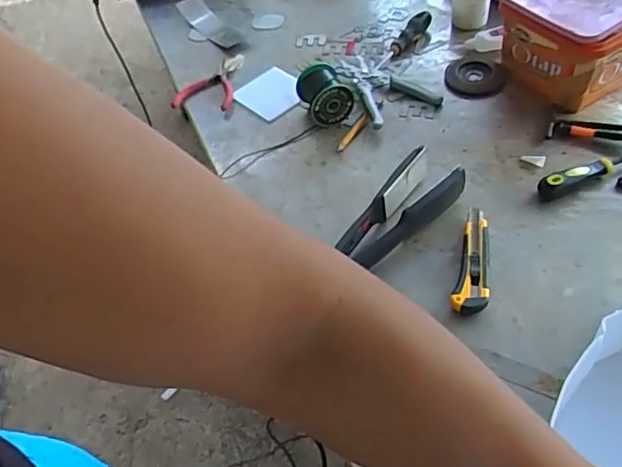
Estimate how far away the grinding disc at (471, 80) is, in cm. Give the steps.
Opposite edges: (444, 75), (506, 82)
Actual span ~ 10.4 cm
Apparent span = sqrt((506 - 444)**2 + (82 - 75)**2) = 62 px
Focal length ~ 560 px
Depth = focal length * actual span / apparent span = 560 * 10.4 / 62 = 93.9 cm
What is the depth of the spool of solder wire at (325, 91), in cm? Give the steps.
Opposite edges: (308, 65), (341, 122)
Actual span ~ 10.4 cm
Apparent span = sqrt((341 - 308)**2 + (122 - 65)**2) = 66 px
Depth = focal length * actual span / apparent span = 560 * 10.4 / 66 = 88.2 cm
